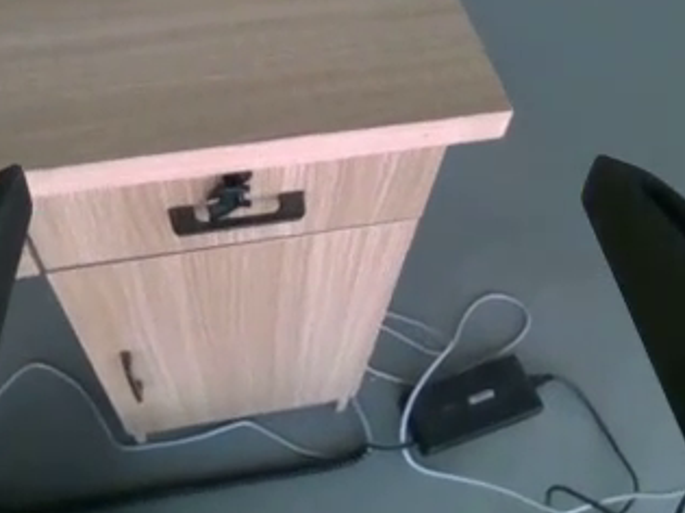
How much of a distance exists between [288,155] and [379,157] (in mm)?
82

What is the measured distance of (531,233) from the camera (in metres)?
1.360

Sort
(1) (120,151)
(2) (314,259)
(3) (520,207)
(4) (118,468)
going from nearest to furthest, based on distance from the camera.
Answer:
(1) (120,151), (2) (314,259), (4) (118,468), (3) (520,207)

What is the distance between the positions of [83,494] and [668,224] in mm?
1054

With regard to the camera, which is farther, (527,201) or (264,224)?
(527,201)

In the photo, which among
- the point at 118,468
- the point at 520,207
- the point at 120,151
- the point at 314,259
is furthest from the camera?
the point at 520,207

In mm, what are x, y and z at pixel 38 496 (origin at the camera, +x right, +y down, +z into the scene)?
(-445, 352, 990)

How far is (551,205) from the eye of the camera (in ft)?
4.600

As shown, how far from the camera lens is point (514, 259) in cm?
132.7

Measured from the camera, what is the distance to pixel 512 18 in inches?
65.38

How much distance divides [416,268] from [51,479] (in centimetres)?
69.9

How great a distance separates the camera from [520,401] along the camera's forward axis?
115.2 centimetres

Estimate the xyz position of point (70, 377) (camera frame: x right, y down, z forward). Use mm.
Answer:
(-433, 193, 1079)

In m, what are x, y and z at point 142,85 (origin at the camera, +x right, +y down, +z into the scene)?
(-0.143, -0.121, 0.480)

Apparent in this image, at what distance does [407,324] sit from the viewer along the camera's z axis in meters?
1.229

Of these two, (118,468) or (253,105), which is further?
(118,468)

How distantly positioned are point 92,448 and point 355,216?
0.669 metres

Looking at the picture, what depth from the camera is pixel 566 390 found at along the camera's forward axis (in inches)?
47.99

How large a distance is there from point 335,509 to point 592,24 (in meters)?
1.246

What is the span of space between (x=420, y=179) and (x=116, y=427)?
71.0cm

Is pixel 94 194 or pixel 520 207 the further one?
pixel 520 207

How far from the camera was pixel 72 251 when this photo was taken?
1.772ft

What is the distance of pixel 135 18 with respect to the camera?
513 millimetres
